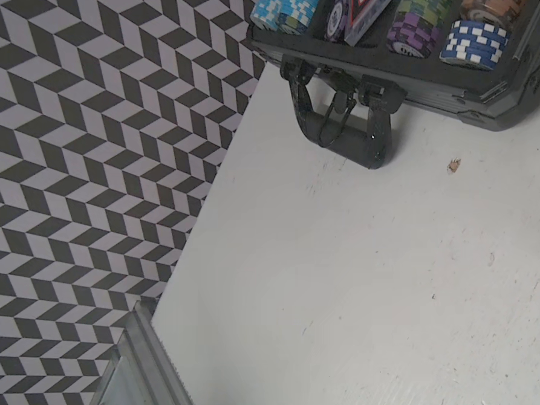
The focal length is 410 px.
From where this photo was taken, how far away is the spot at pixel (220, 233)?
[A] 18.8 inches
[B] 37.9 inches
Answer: [A] 18.8 inches
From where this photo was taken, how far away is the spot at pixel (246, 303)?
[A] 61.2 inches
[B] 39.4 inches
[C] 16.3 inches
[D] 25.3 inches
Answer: [C] 16.3 inches
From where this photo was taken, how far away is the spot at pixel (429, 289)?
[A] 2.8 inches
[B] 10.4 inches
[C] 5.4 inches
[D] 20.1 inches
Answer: [B] 10.4 inches
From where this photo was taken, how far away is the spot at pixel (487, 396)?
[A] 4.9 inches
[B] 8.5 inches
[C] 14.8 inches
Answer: [B] 8.5 inches
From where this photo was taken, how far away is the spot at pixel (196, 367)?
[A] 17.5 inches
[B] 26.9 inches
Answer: [A] 17.5 inches
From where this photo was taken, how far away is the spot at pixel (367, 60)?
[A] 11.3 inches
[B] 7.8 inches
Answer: [A] 11.3 inches
